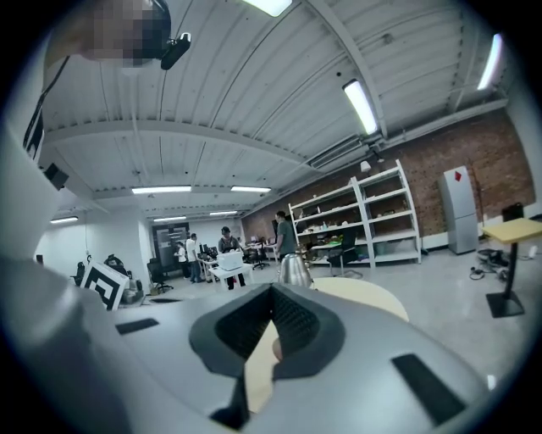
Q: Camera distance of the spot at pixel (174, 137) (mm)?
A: Around 1413 mm.
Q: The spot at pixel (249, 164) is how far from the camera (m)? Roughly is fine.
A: Around 2.75 m.
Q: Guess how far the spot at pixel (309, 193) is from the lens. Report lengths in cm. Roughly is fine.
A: Around 391 cm.
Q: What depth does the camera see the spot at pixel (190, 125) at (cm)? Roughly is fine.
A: Around 130 cm.
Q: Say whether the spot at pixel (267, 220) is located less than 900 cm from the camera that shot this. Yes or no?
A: Yes.
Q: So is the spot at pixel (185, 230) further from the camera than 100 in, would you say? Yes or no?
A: Yes.
